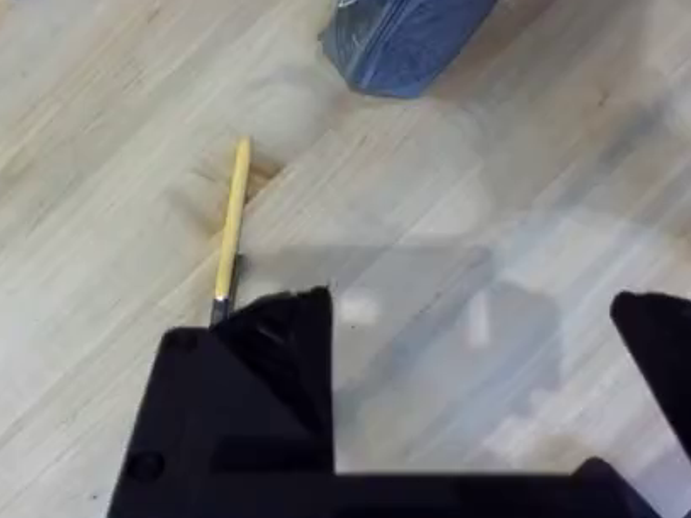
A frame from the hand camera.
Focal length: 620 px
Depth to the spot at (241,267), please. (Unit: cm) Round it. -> The depth is 43 cm.
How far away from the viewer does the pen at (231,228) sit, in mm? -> Approximately 423 mm.
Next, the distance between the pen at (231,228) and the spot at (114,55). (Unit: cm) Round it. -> Somewhere around 15 cm.
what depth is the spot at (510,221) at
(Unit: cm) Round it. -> About 43 cm.
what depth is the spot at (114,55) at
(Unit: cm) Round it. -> 44 cm, roughly.
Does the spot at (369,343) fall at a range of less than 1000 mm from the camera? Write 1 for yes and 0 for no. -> 1
